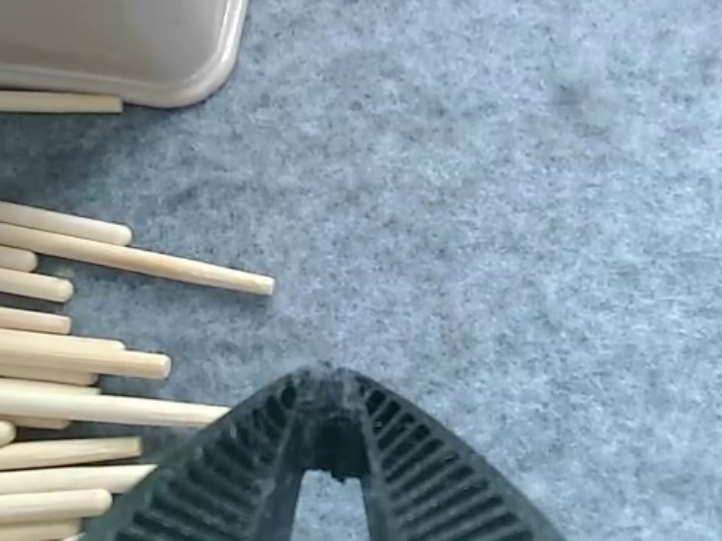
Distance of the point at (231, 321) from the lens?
~16.5 centimeters
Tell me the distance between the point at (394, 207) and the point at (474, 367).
~4.7 centimeters
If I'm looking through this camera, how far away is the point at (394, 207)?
~17.7 centimeters
